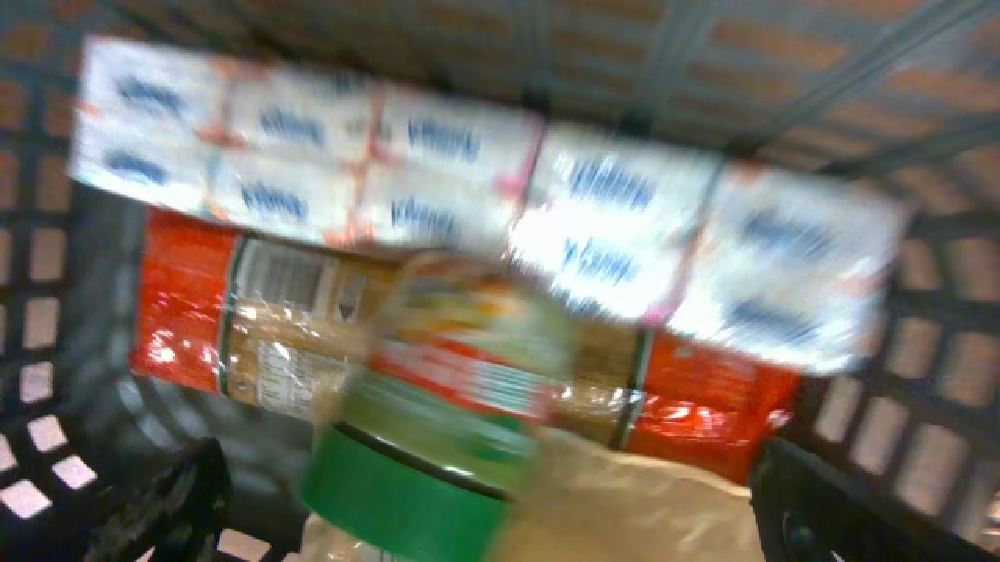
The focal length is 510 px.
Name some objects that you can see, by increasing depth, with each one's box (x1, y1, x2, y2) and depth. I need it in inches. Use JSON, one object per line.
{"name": "green lidded jar", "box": [302, 253, 575, 562], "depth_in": 5.3}
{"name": "white tissue pack", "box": [667, 164, 908, 375], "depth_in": 5.5}
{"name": "white tissue pack", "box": [375, 84, 544, 197], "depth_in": 6.0}
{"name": "white tissue pack", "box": [356, 164, 520, 259], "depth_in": 6.2}
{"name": "white tissue pack", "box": [227, 67, 375, 162], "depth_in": 6.4}
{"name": "white tissue pack", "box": [211, 150, 358, 244], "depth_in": 6.4}
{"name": "white tissue pack", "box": [78, 37, 233, 142], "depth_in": 6.6}
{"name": "white tissue pack", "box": [69, 120, 212, 215], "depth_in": 6.7}

